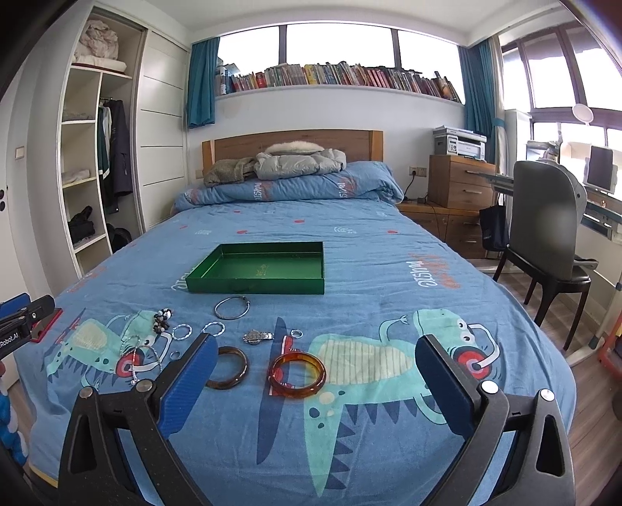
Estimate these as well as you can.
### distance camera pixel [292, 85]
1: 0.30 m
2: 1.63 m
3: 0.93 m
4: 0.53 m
2

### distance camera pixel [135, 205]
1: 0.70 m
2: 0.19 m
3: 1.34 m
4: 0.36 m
3

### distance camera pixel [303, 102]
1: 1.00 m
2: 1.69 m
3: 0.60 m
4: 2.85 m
2

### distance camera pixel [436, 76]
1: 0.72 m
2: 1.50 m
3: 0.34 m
2

